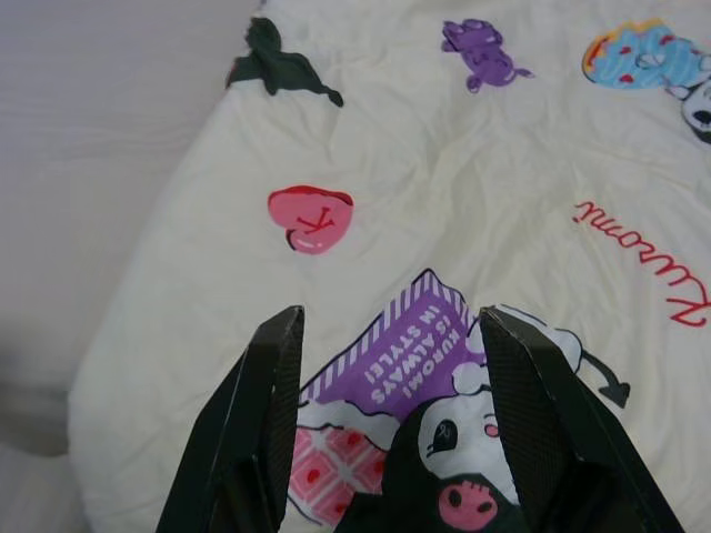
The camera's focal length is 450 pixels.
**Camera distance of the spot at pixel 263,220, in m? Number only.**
0.368

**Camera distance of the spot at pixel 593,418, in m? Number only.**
0.074

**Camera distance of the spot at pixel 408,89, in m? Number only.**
0.461

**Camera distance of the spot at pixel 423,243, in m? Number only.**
0.370

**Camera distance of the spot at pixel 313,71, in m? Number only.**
0.455

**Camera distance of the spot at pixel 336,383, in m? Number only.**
0.314

